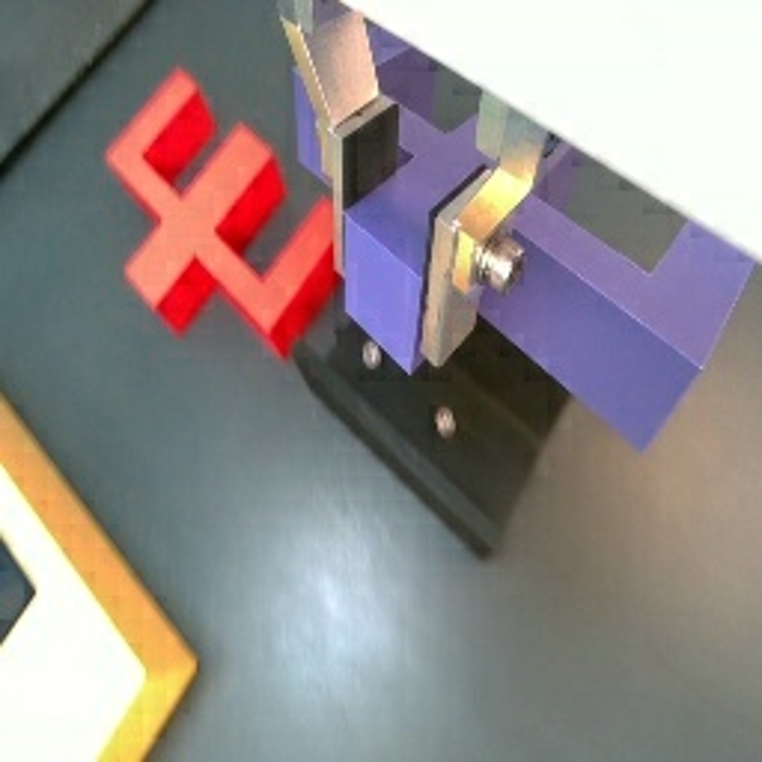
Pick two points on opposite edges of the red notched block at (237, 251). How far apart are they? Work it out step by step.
Real size ~ 16.0 cm
Opposite edges: (114, 143), (310, 316)
Size in pixels = sqrt((310 - 114)**2 + (316 - 143)**2) = 261 px
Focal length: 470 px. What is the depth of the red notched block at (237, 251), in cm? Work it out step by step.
Depth = focal length * real size / size in pixels = 470 * 16.0 / 261 = 28.8 cm
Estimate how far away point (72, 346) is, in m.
0.302
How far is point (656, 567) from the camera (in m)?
0.233
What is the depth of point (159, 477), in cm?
27.2
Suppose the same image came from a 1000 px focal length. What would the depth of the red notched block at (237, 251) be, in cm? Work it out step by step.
Depth = focal length * real size / size in pixels = 1000 * 16.0 / 261 = 61.3 cm
